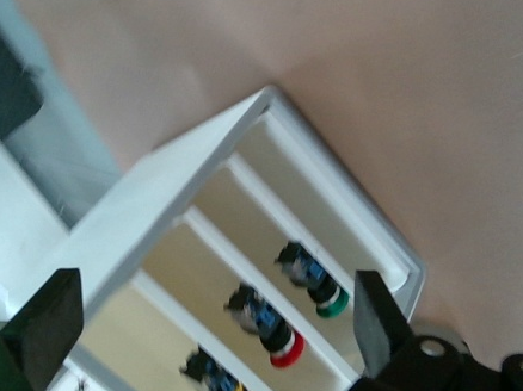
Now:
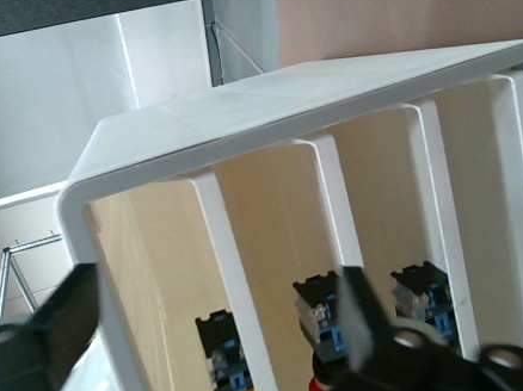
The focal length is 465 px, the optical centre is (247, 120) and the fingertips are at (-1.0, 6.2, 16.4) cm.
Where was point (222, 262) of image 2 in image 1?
[178, 318]
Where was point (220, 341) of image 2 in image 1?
[202, 368]
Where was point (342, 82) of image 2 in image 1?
[179, 169]
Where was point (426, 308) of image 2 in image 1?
[302, 266]
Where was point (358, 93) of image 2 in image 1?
[195, 171]
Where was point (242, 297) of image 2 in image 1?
[200, 332]
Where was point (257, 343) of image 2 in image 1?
[225, 352]
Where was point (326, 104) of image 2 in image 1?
[180, 191]
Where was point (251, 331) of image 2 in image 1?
[218, 348]
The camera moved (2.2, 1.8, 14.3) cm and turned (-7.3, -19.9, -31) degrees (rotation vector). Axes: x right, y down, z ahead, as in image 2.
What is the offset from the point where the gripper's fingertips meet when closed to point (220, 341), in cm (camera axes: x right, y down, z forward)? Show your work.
In image 1: (202, 368)
Lens distortion: small
Without the rotation = (202, 368) rotated by (7.3, 19.9, 31) degrees = (256, 283)
Parallax in y = 283 - 341 = -58 px
Pixels from centre = 283 - 120 = 163 px
Depth = (focal length * move down - pixels from centre * move ahead) / parallax = (465 * 1.8 - 163 * 14.3) / (-58) = (837 - 2330.9) / (-58) = -1493.9 / (-58) = 25.8 cm
Right of the camera = (x - centre x) * depth / focal length = (220 - 247) * 25.8 / 465 = -1.5 cm
Down from the camera = (y - centre y) * depth / focal length = (341 - 120) * 25.8 / 465 = 12.3 cm
Offset = (right, down, depth) - fingertips = (-1.5, 12.3, 25.8) - (-1.0, 6.2, 16.4) = (-0.5, 6.1, 9.4) cm
Would the fingertips close on that exact spot? no
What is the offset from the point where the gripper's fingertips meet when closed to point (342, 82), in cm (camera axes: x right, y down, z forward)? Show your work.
In image 1: (179, 169)
Lens distortion: small
Without the rotation = (179, 169) rotated by (7.3, 19.9, 31) degrees = (335, 113)
Parallax in y = 113 - 82 = 31 px
Pixels from centre = 113 - 120 = -7 px
Depth = (focal length * move down - pixels from centre * move ahead) / parallax = (465 * 1.8 - (-7) * 14.3) / 31 = (837 - (-100.1)) / 31 = 937.1 / 31 = 30.2 cm
Right of the camera = (x - centre x) * depth / focal length = (342 - 247) * 30.2 / 465 = 6.2 cm
Down from the camera = (y - centre y) * depth / focal length = (82 - 120) * 30.2 / 465 = -2.5 cm
Offset = (right, down, depth) - fingertips = (6.2, -2.5, 30.2) - (-1.0, 6.2, 16.4) = (7.2, -8.7, 13.8) cm
Would the fingertips close on that exact spot? no
